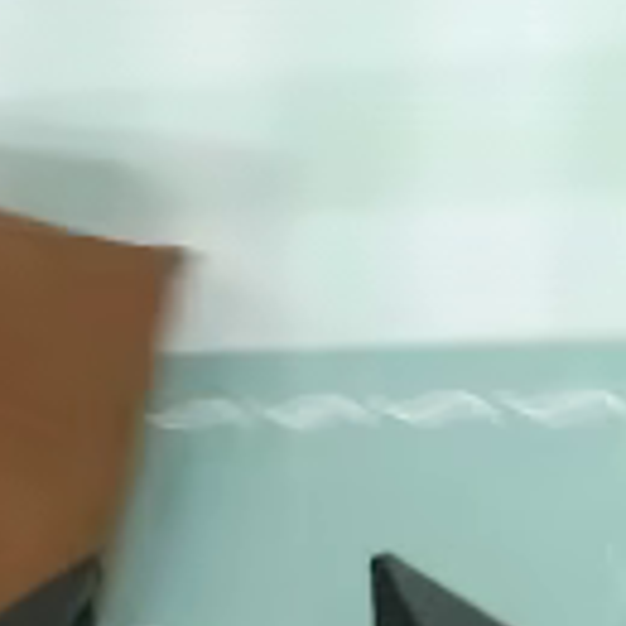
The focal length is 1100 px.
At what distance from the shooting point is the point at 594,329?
1.019 ft

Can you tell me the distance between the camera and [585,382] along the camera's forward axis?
313 mm

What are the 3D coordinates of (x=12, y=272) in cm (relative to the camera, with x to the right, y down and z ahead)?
(-9.1, -1.3, 33.1)

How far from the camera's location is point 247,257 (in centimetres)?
32.4

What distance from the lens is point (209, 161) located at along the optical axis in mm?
322

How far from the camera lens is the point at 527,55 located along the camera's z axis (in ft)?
1.00

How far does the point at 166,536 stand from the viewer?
337 mm

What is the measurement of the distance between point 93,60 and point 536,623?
0.21 metres

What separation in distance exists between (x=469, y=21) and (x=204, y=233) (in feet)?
0.31

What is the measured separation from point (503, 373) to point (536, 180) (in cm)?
5.4

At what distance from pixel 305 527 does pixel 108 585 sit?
0.226 ft

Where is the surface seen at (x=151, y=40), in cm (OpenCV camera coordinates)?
(-4.7, -7.9, 32.1)

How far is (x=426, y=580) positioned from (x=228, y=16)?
191 mm

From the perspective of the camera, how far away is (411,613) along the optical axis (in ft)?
0.55

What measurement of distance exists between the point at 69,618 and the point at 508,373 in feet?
0.60

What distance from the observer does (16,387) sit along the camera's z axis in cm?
33.6

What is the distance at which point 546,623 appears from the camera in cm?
32.2

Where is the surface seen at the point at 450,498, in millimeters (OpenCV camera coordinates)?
(40, 54, 323)
